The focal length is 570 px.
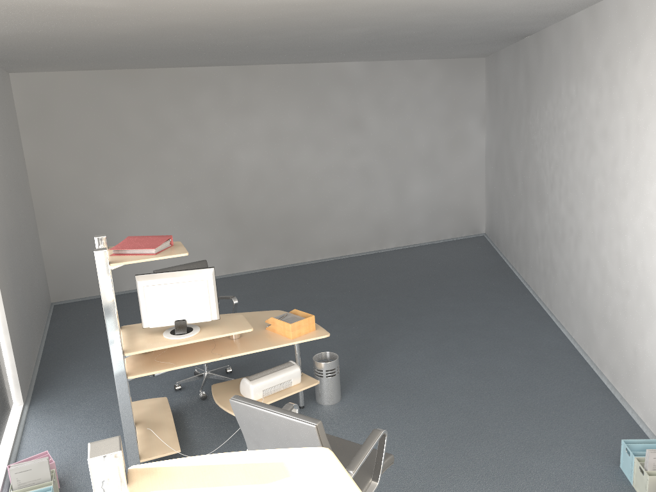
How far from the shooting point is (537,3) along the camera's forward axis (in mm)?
4359

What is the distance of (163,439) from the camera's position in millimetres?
3963

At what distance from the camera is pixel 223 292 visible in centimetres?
769

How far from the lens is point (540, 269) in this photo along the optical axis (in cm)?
652

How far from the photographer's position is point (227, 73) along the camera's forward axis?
789cm

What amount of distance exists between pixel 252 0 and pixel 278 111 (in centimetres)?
472

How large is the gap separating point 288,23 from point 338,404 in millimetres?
3074

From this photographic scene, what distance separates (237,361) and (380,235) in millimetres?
4360

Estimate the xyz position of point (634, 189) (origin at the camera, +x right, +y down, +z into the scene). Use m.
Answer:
(2.15, -0.39, 3.99)

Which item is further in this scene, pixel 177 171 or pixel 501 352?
pixel 177 171

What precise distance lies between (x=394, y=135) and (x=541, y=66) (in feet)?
10.3

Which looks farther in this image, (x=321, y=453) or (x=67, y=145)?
(x=67, y=145)

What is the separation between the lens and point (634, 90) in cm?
392

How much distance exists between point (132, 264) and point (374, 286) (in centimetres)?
337

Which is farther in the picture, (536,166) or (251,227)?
(251,227)

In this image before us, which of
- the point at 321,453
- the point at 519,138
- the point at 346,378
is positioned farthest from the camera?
the point at 519,138

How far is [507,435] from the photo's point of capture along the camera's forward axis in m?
3.98

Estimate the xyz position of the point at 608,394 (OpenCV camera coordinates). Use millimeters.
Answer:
(2193, 1160, 4445)

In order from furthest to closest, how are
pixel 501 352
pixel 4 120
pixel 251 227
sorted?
pixel 251 227 → pixel 4 120 → pixel 501 352

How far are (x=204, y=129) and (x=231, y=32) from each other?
10.5ft

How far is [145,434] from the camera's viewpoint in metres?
4.04

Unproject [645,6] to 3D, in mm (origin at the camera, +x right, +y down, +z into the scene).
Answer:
(2075, -1569, 3715)

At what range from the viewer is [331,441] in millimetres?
3085
